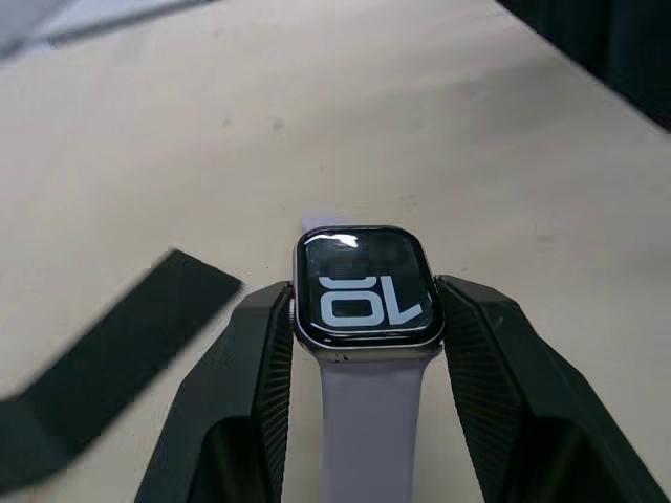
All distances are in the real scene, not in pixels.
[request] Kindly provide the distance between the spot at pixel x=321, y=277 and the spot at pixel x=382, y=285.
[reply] 0.6 inches
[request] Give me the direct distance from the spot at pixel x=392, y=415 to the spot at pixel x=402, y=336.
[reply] 0.7 inches
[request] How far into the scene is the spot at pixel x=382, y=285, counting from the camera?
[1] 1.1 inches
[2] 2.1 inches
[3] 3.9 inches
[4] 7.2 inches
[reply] 3
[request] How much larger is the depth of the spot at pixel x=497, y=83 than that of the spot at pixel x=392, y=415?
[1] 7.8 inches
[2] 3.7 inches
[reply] 1
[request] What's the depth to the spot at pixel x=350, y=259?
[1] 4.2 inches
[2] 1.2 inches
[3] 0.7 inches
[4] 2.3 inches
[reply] 1
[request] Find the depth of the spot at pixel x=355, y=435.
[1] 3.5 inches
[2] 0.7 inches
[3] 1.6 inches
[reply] 1
